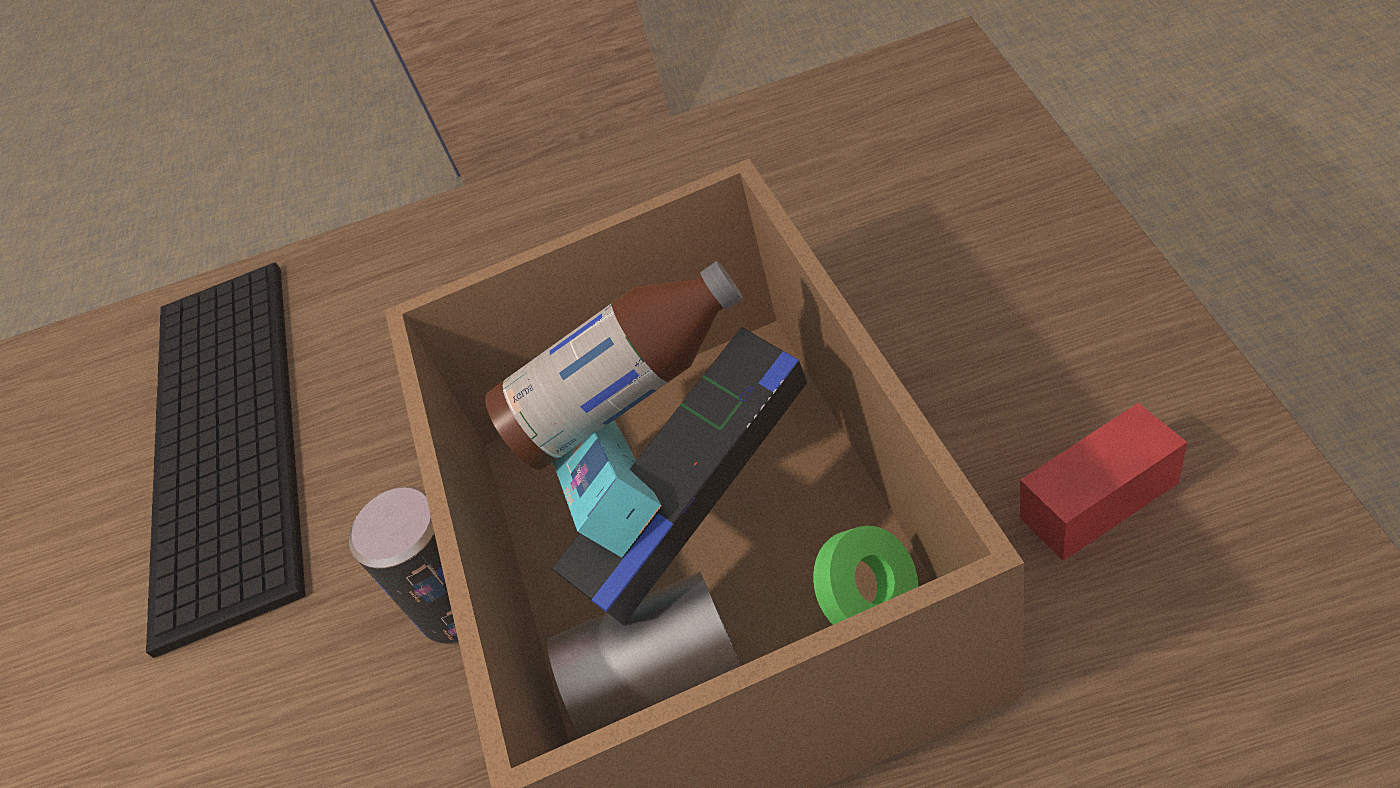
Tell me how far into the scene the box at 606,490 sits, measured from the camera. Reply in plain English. 64.7 centimetres from the camera.
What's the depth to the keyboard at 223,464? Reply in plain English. Somewhere near 96.7 centimetres.
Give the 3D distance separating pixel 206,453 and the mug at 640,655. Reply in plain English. approx 52.8 centimetres
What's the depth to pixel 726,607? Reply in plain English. The depth is 77.9 centimetres.
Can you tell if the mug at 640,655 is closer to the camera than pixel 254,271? Yes.
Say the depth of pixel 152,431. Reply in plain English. Maybe 104.2 centimetres.
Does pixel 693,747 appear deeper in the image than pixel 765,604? No.
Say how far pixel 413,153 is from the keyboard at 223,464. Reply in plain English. They're about 160.7 centimetres apart.
